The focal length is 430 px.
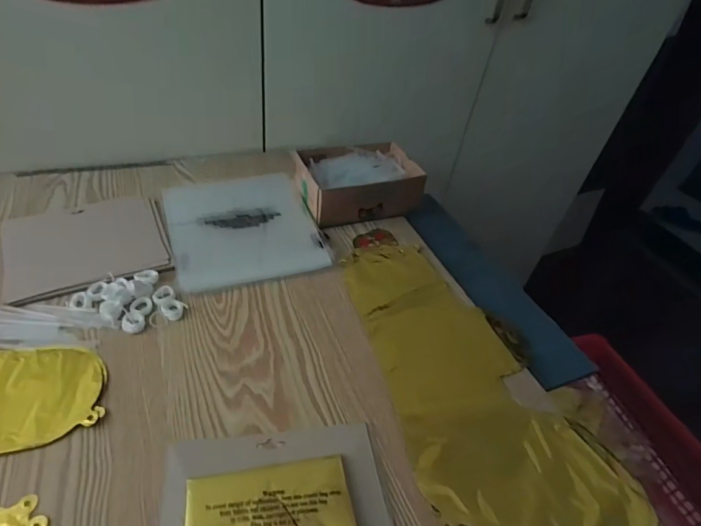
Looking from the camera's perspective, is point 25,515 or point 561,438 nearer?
point 25,515

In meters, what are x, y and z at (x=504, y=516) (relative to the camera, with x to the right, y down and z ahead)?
(0.136, 0.227, 0.398)

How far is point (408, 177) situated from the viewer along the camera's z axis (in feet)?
2.315

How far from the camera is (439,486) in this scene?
41.1 centimetres

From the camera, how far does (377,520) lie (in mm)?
376

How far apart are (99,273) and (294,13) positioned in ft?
2.295

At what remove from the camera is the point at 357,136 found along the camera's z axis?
106.2cm

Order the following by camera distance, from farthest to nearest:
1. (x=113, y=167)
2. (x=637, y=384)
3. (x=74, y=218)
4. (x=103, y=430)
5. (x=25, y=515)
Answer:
(x=637, y=384) → (x=113, y=167) → (x=74, y=218) → (x=103, y=430) → (x=25, y=515)

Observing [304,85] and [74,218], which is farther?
[304,85]

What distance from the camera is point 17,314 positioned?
0.479 metres

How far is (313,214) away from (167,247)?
224 millimetres

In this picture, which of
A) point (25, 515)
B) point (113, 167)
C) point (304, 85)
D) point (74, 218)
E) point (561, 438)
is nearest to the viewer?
point (25, 515)

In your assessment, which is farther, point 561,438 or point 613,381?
point 613,381

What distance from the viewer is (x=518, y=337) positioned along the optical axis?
59.5 centimetres

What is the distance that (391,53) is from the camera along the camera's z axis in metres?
0.957

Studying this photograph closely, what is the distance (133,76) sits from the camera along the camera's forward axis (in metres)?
0.655

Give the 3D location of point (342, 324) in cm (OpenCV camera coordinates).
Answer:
(-1.2, 7.6, 54.0)

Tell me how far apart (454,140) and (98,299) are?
823 mm

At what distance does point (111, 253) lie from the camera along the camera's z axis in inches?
23.13

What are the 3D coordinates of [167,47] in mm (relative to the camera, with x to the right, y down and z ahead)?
(-287, -338, 655)

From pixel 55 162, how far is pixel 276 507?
663 mm

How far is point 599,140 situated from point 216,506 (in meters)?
1.299

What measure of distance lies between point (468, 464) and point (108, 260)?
51.5 cm
